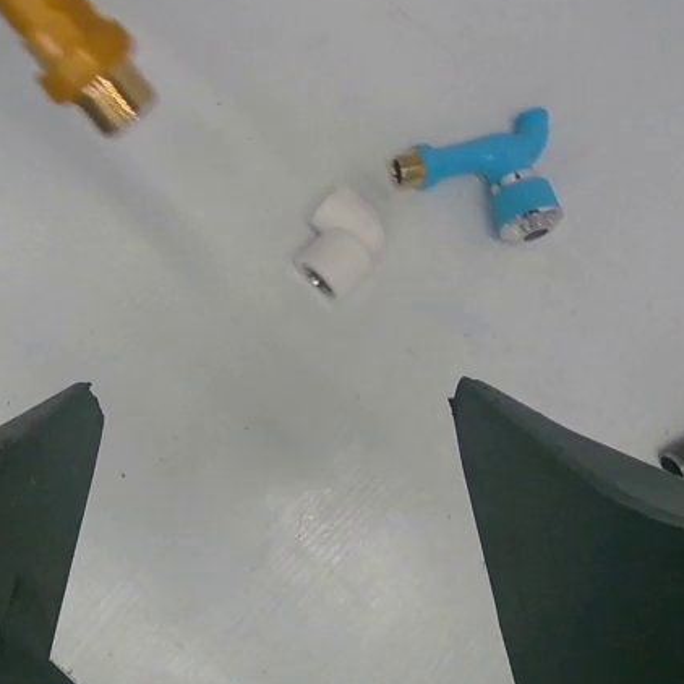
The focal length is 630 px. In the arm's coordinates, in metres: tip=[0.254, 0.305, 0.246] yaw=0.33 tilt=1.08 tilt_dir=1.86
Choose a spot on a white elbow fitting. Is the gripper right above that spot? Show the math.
White elbow fitting: at (339, 245)
Going straight down, the gripper lands at: (259, 426)
Error right in the image ≈ 0.045 m
Error up in the image ≈ 0.102 m
Image right, in the arm's axes = (cos(yaw), sin(yaw)) = (cos(0.33), sin(0.33)) = (0.946, 0.324)
Image up, in the arm's axes = (-sin(yaw), cos(yaw)) = (-0.324, 0.946)
Move = error right * image right + error up * image up = 0.045 * (0.946, 0.324) + 0.102 * (-0.324, 0.946) = (0.010, 0.111) m
New position = tip + move = (0.254, 0.305) + (0.010, 0.111) = (0.264, 0.416) m
Length of the move = sqrt(0.010^2 + 0.111^2) = 0.111 m
Lined up (within 0.02 m)? 0.111 >= 0.02, so no
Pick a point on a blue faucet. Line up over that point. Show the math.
Blue faucet: at (485, 167)
Going straight down, the gripper lands at: (259, 426)
Error right in the image ≈ 0.140 m
Error up in the image ≈ 0.159 m
Image right, in the arm's axes = (cos(yaw), sin(yaw)) = (cos(0.33), sin(0.33)) = (0.946, 0.324)
Image up, in the arm's axes = (-sin(yaw), cos(yaw)) = (-0.324, 0.946)
Move = error right * image right + error up * image up = 0.140 * (0.946, 0.324) + 0.159 * (-0.324, 0.946) = (0.081, 0.196) m
New position = tip + move = (0.254, 0.305) + (0.081, 0.196) = (0.335, 0.501) m
Length of the move = sqrt(0.081^2 + 0.196^2) = 0.212 m
Lined up before moving (within 0.02 m)? 0.212 >= 0.02, so no
